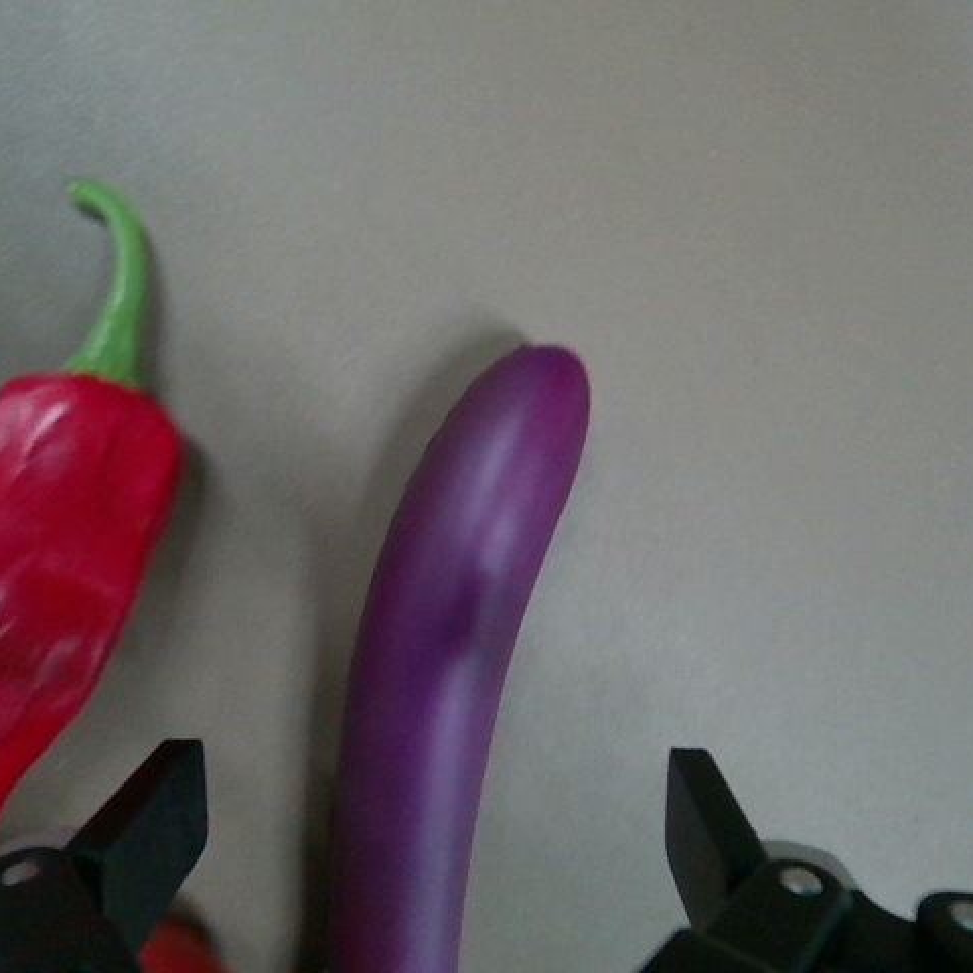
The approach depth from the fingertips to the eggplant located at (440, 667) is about 1.9 cm.
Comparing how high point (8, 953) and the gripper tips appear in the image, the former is lower.
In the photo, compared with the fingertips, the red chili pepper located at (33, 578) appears higher.
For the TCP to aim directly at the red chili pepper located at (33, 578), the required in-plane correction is 8.5 cm left and 4.5 cm up.
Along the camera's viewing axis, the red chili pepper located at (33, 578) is 16.3 cm out.
